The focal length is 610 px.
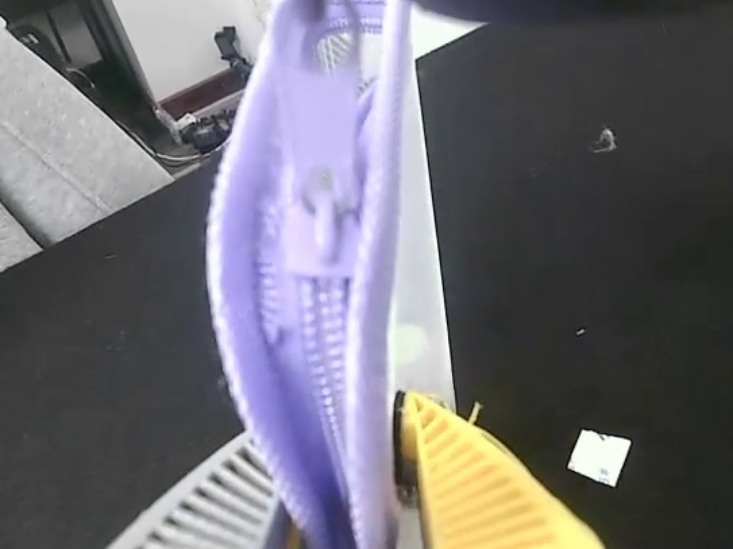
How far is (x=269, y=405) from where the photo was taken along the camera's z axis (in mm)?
92

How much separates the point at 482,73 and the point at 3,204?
0.340m

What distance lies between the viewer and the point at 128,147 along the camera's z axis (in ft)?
1.517

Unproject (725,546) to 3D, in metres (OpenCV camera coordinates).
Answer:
(0.141, 0.107, 0.241)

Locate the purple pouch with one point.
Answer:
(309, 350)

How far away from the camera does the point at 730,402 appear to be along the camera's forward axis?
0.905ft

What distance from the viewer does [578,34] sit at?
0.453 metres

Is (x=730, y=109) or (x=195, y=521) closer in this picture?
(x=195, y=521)

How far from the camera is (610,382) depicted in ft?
0.951

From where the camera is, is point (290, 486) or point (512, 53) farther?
point (512, 53)

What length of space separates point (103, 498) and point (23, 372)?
0.322ft

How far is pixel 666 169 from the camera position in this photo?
363 millimetres

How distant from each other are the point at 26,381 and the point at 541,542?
333 mm

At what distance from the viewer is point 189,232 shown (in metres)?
0.390

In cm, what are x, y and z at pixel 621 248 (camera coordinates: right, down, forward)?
(13.8, -1.4, 33.4)

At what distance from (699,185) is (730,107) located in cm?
7.4

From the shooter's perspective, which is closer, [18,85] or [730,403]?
[730,403]

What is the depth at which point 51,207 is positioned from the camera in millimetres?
429
